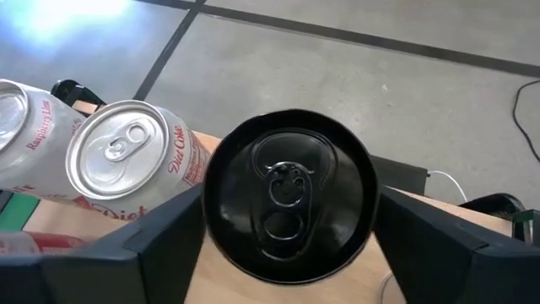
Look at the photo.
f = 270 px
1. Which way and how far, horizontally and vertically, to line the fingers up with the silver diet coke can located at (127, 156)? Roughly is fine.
Roughly 3 inches left and 0 inches up.
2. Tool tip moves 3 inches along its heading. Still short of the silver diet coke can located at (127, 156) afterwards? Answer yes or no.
no
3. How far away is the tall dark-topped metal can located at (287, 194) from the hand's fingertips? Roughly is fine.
My estimate: 1 inch.
